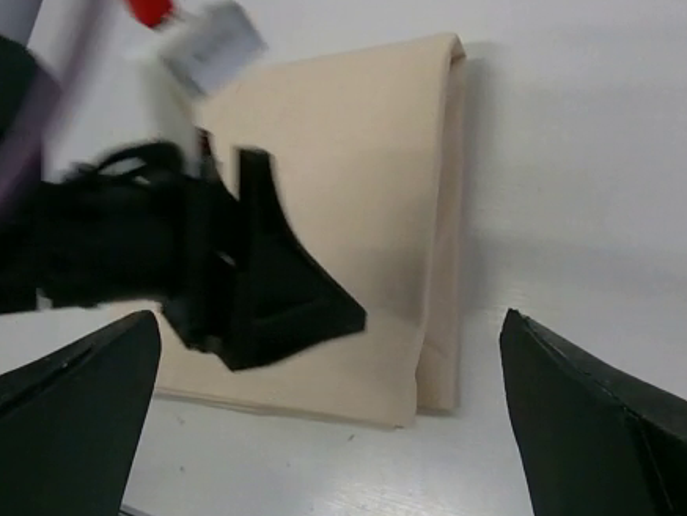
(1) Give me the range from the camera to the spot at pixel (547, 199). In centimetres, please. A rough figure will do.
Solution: The spot at pixel (547, 199) sits about 45 centimetres away.
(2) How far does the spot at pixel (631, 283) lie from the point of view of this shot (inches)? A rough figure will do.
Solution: Roughly 16 inches from the viewpoint.
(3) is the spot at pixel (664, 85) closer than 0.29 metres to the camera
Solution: No
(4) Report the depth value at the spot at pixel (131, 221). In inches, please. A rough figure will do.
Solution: Maybe 11 inches.
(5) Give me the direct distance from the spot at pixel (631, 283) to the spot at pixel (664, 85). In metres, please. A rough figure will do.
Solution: Around 0.15 metres.
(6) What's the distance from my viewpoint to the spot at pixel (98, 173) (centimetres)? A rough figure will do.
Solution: The spot at pixel (98, 173) sits about 27 centimetres away.
